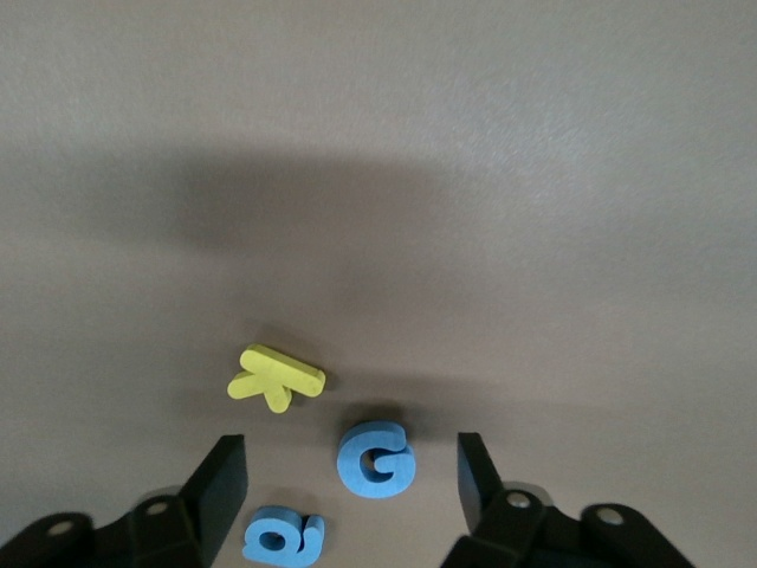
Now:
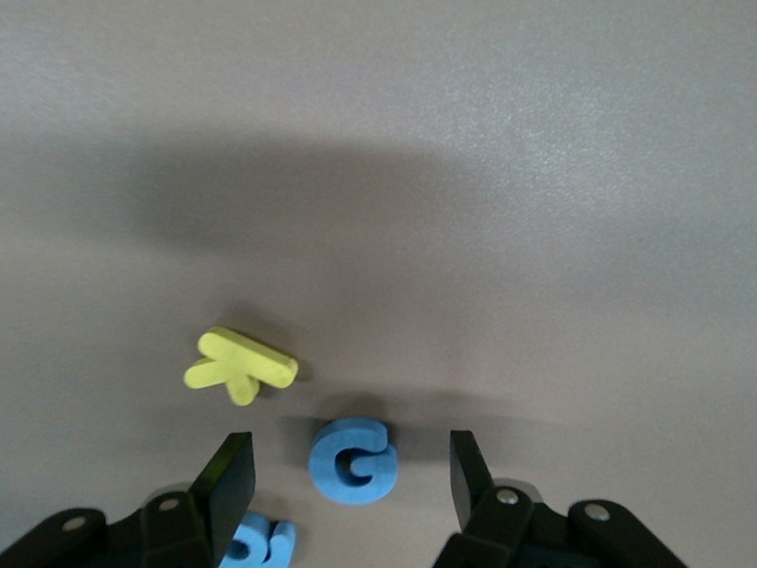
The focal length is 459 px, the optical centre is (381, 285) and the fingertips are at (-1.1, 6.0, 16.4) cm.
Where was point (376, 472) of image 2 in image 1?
[397, 469]
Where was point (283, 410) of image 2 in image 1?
[313, 414]
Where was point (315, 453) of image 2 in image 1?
[342, 453]
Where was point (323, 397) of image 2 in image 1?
[348, 402]
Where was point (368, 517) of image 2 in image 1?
[390, 510]
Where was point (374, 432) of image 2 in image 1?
[394, 434]
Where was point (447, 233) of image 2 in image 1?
[452, 237]
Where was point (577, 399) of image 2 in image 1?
[579, 396]
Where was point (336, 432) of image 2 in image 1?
[361, 434]
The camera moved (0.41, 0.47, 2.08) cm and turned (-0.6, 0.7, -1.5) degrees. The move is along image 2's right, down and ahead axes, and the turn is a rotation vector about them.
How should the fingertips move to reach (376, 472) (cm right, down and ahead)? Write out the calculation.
Same point in image 1: (397, 469)
Lens distortion: small
Corrected for the turn = (397, 469) rotated by (0.6, -0.7, 1.5) degrees = (387, 464)
Disparity in x = 387 - 376 = 11 px
Pixels from centre = 387 - 381 = 6 px
Depth = (focal length · move right - pixels from centre · move ahead) / disparity = (459 · 0.41 - 6 · 2.08) / 11 = (188.19 - 12.48) / 11 = 175.71 / 11 = 16.0 cm
Right of the camera = (x - centre x) · depth / focal length = (376 - 381) · 16.0 / 459 = -0.2 cm
Down from the camera = (y - centre y) · depth / focal length = (472 - 285) · 16.0 / 459 = 6.5 cm
From the fingertips = (right, down, depth) - fingertips = (-0.2, 6.5, 16.0) - (-1.1, 6.0, 16.4) = (0.9, 0.5, -0.4) cm
If I closed now, would that point be between the fingertips? yes
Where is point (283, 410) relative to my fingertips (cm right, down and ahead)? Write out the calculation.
Same point in image 1: (313, 414)
Lens distortion: small
Corrected for the turn = (313, 414) rotated by (0.6, -0.7, 1.5) degrees = (304, 407)
Disparity in x = 304 - 283 = 21 px
Pixels from centre = 304 - 381 = -77 px
Depth = (focal length · move right - pixels from centre · move ahead) / disparity = (459 · 0.41 - (-77) · 2.08) / 21 = (188.19 - (-160.16)) / 21 = 348.35 / 21 = 16.6 cm
Right of the camera = (x - centre x) · depth / focal length = (283 - 381) · 16.6 / 459 = -3.5 cm
Down from the camera = (y - centre y) · depth / focal length = (410 - 285) · 16.6 / 459 = 4.5 cm
From the fingertips = (right, down, depth) - fingertips = (-3.5, 4.5, 16.6) - (-1.1, 6.0, 16.4) = (-2.4, -1.5, 0.2) cm
If I closed now, would that point be between the fingertips? maybe
